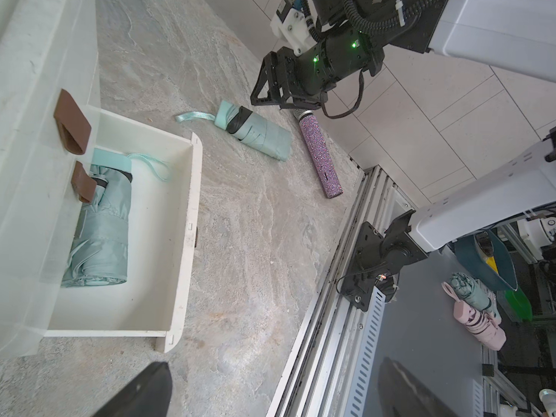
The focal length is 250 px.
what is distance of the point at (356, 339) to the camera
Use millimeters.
482
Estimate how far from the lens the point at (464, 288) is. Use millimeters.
688
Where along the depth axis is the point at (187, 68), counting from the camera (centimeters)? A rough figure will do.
50
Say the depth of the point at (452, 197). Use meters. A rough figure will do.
0.40
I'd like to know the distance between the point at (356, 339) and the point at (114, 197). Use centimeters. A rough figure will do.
47
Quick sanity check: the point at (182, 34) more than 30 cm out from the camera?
yes
